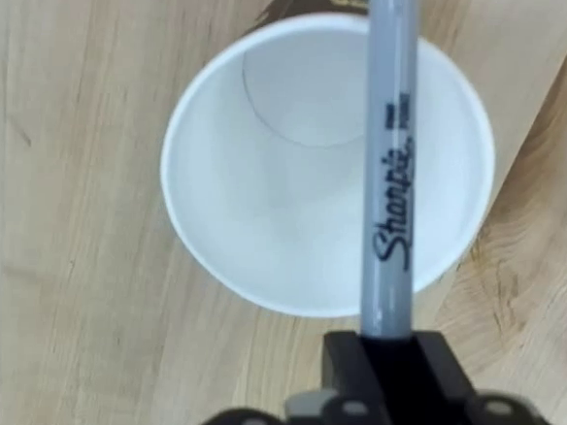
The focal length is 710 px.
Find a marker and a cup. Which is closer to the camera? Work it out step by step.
Marker: pixel (385, 57), depth ≈ 15.6 cm
Cup: pixel (265, 140), depth ≈ 28.8 cm
Comparison: 15.6 < 28.8
Answer: marker
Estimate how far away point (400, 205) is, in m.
0.159
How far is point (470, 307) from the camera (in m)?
0.346
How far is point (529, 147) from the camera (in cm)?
29.5
